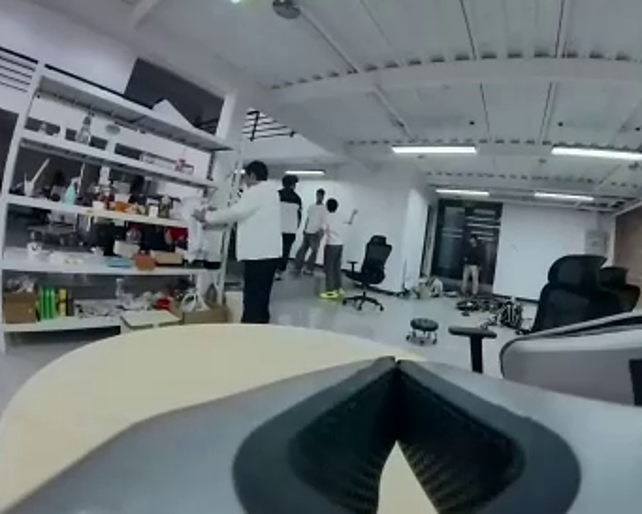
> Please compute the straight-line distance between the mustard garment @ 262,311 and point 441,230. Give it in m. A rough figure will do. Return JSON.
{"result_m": null}
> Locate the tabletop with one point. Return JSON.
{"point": [149, 386]}
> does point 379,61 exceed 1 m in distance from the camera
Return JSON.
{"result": true}
